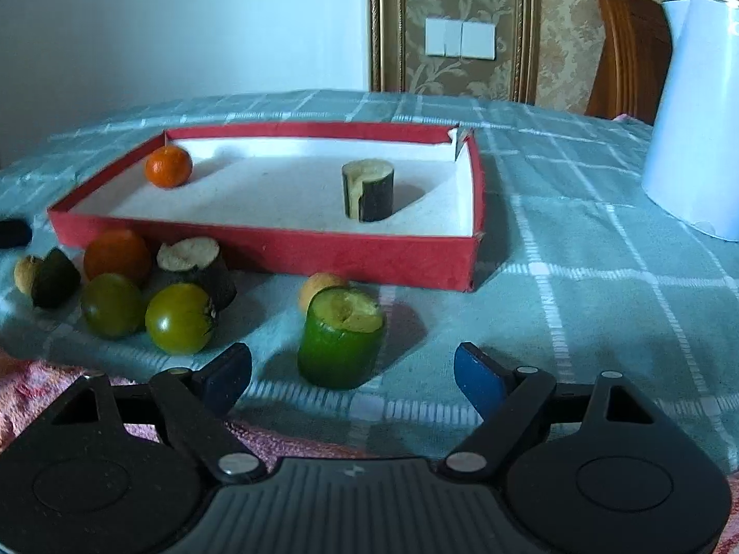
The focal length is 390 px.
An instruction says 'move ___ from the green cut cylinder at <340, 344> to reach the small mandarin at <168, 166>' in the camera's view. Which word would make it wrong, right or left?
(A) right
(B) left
A
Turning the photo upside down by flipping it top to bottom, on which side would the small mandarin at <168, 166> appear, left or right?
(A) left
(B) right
A
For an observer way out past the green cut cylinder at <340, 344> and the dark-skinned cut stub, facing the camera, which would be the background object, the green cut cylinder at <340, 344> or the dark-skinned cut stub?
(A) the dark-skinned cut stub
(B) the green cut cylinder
B
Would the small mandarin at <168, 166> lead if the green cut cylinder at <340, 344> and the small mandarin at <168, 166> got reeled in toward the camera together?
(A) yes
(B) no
B
